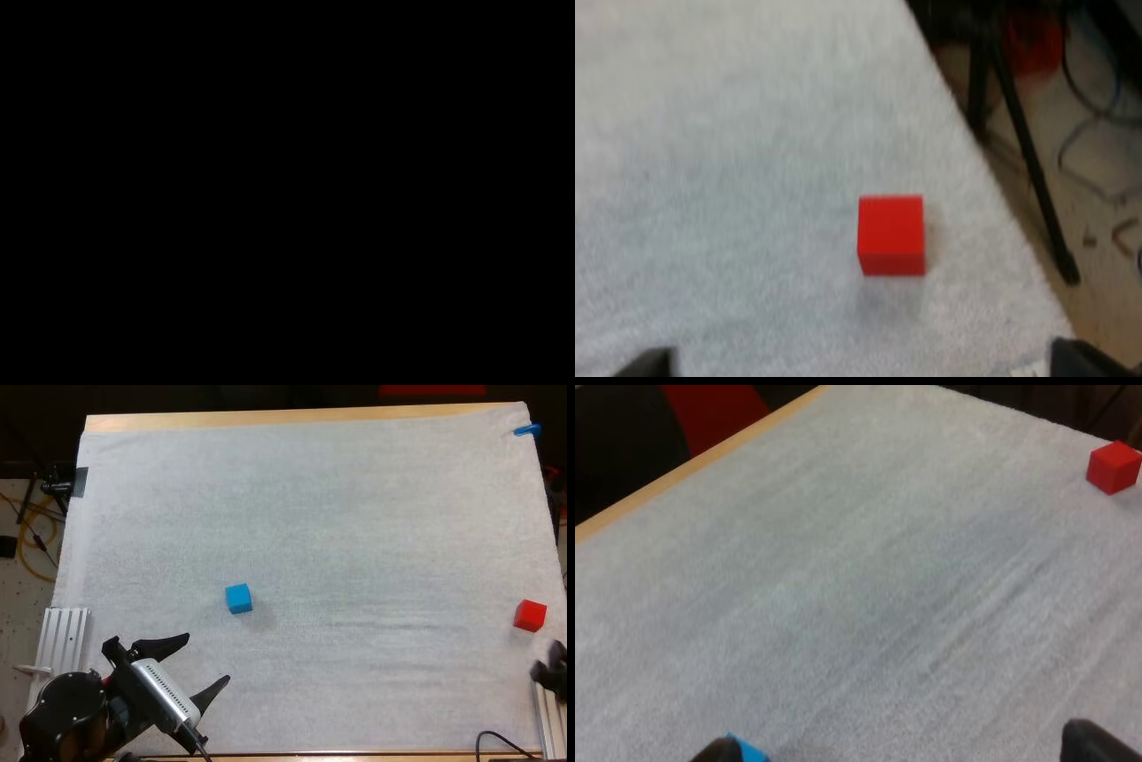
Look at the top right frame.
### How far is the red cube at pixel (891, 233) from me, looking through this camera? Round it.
30 centimetres

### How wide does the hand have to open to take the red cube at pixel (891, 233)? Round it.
3 centimetres

